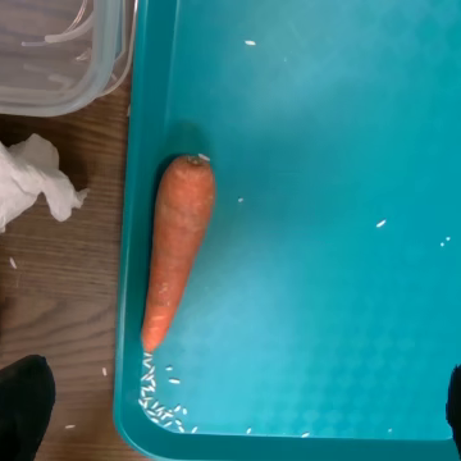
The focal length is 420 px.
1. Which way, right or left, must a person slide the tapered carrot in this image to put it in line with the gripper? Return JSON.
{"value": "right"}
2. with the gripper stationary, does the teal tray at x=397, y=121 need to move left to line up with it? Return JSON.
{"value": true}
3. Would the gripper's fingertips be past the teal tray at x=397, y=121 after a 0.07 m push forward? Return JSON.
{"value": false}
4. Relative to the photo, should the teal tray at x=397, y=121 be pushed down or up so it arrives at the tapered carrot? Return JSON.
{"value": "down"}
